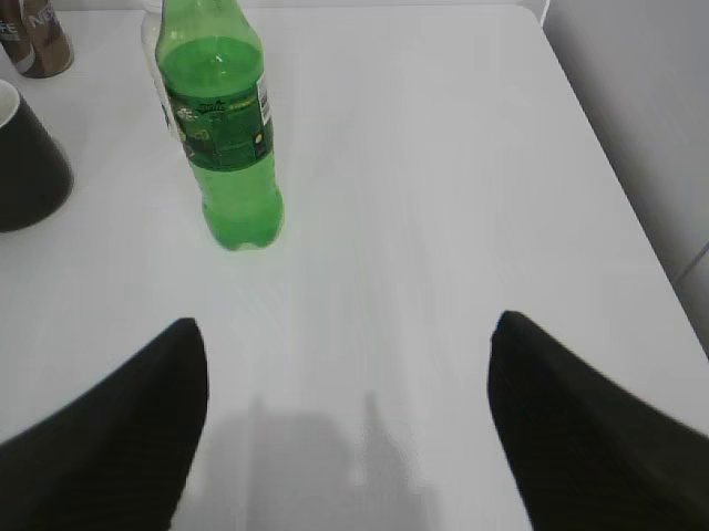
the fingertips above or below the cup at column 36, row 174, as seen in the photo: below
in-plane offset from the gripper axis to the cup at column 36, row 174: 22.3 centimeters to the left, then 4.4 centimeters down
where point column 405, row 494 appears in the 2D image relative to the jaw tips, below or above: below
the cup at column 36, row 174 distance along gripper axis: 28.8 centimeters
